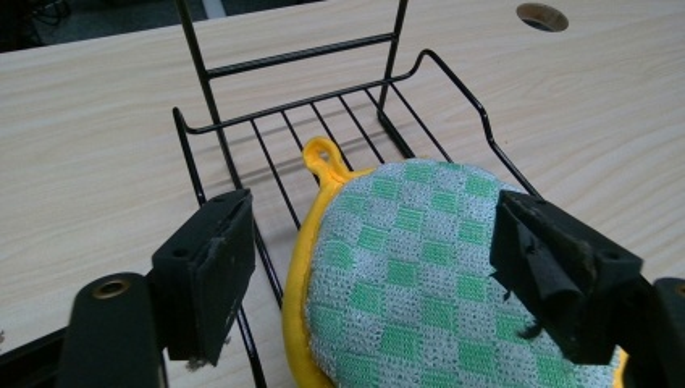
The surface at [39, 152] appears at a camera distance of 21.0cm.
Of the two, the surface at [399, 261] and the surface at [495, 89], the farther is the surface at [495, 89].
In this photo, of the surface at [606, 31] and the surface at [96, 240], the one closer to the camera is the surface at [96, 240].
The camera depth at the surface at [115, 240] is 18.3cm.
Measured from the camera, the surface at [664, 75] is 29.5cm away.
The segment joining the surface at [664, 75] and the surface at [606, 31] has a length of 6.5cm.
